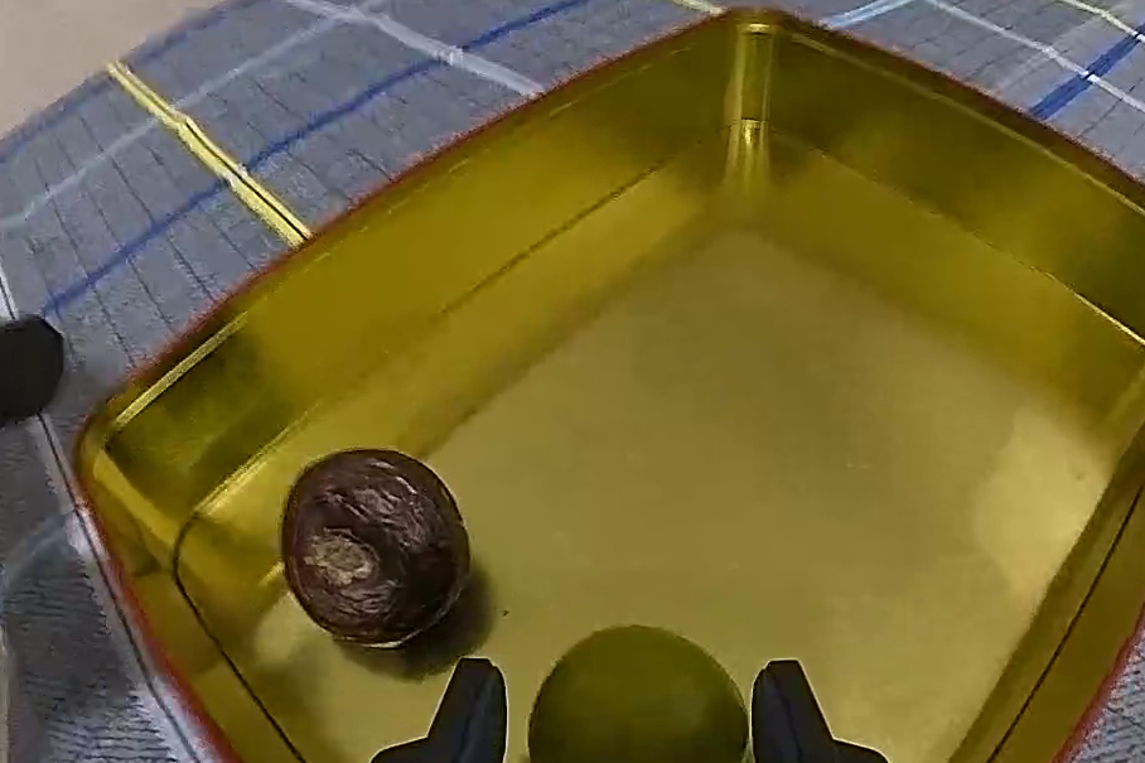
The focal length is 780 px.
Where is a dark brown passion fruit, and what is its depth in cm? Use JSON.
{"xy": [376, 545], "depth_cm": 14.1}
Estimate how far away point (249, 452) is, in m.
0.177
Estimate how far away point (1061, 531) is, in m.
0.165
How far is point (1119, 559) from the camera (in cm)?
14.4
